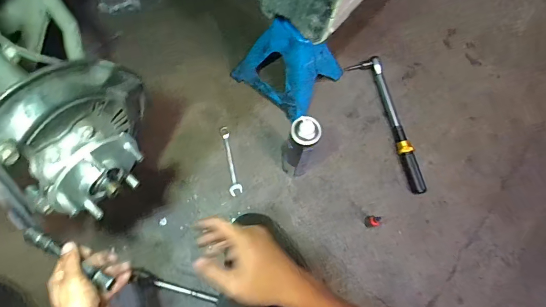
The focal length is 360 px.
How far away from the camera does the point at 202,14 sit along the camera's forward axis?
3.576ft

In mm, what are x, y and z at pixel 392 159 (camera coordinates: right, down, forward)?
(312, 15, 961)

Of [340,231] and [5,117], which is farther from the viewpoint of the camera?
[340,231]

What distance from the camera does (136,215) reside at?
0.906 meters

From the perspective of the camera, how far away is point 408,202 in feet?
3.061

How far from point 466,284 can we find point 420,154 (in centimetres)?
33.6

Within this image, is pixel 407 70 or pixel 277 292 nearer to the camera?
pixel 277 292

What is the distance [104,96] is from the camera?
483 mm

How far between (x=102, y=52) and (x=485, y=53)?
114.4 cm

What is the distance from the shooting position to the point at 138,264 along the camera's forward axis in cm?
86.2

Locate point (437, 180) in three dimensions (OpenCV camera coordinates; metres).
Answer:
(0.424, 0.071, 0.951)

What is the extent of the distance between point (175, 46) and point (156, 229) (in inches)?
20.91

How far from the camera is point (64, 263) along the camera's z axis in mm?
473

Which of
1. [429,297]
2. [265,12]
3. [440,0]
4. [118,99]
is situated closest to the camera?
[118,99]

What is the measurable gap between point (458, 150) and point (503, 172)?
0.140m

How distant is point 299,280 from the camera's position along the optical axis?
0.440 meters

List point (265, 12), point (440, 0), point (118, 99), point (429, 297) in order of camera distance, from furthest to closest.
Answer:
point (440, 0) > point (429, 297) > point (265, 12) > point (118, 99)

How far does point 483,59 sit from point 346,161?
19.36 inches

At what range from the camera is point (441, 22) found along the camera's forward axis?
1150 mm

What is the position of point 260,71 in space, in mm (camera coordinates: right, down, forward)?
(-34, -219, 955)

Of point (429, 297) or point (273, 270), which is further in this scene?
point (429, 297)

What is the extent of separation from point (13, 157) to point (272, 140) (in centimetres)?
64.0

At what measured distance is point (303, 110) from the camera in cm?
95.9
